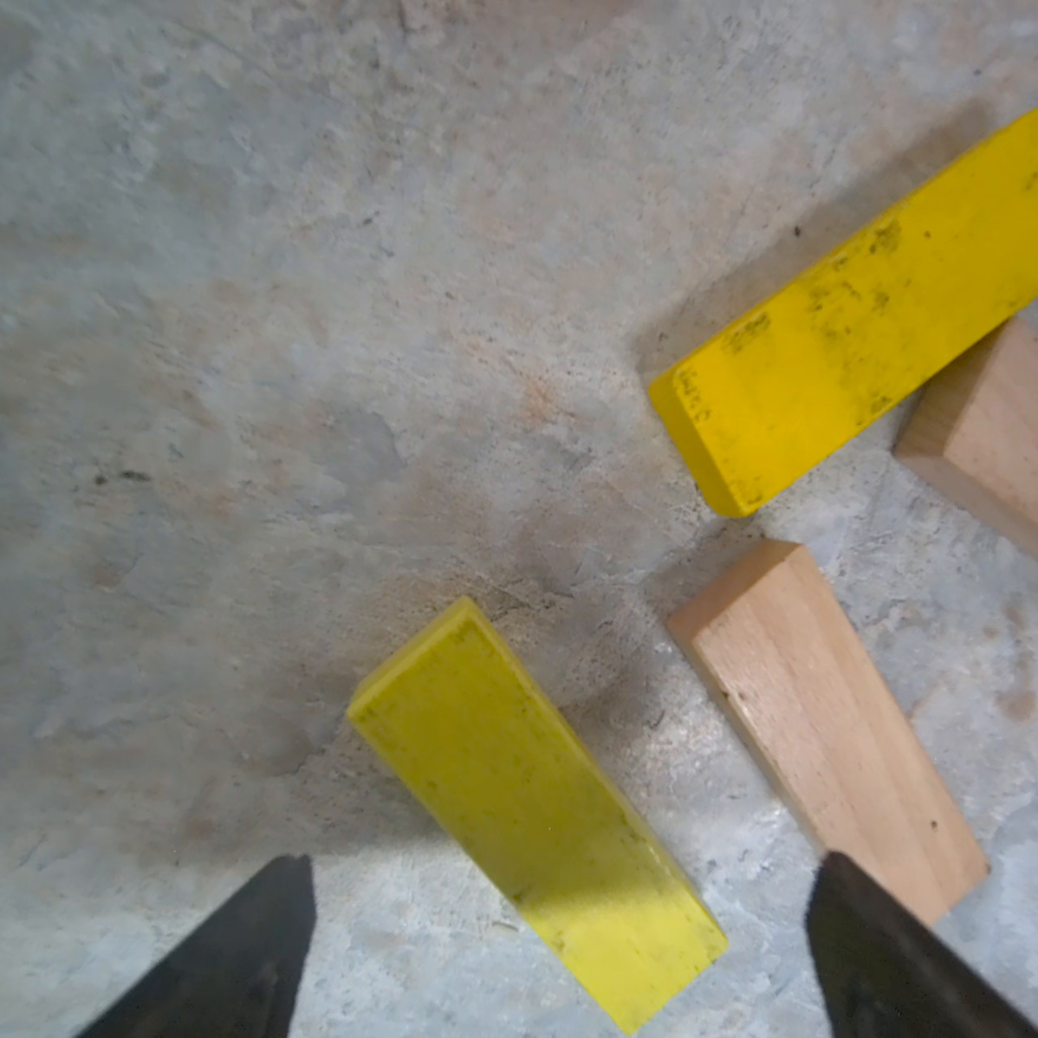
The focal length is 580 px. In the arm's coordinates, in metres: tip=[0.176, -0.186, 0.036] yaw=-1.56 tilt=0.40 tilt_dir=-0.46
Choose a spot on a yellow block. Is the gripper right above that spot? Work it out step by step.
Yellow block: pixel (453, 710)
Where the gripper would land: (546, 825)
Error right in the picture ≈ -0.017 m
Error up in the picture ≈ 0.022 m
Picture right, in the arm's axes = (cos(yaw), sin(yaw)) = (cos(-1.56), sin(-1.56)) = (0.011, -1.000)
Picture up, in the arm's axes = (-sin(yaw), cos(yaw)) = (1.000, 0.011)
Move = error right · picture right + error up · picture up = -0.017 · (0.011, -1.000) + 0.022 · (1.000, 0.011) = (0.022, 0.017) m
New position = tip + move = (0.176, -0.186) + (0.022, 0.017) = (0.198, -0.169) m
Distance to move = √(0.022² + 0.017²) = 0.028 m
Lined up (within 0.02 m)? 0.028 ≥ 0.02, so no
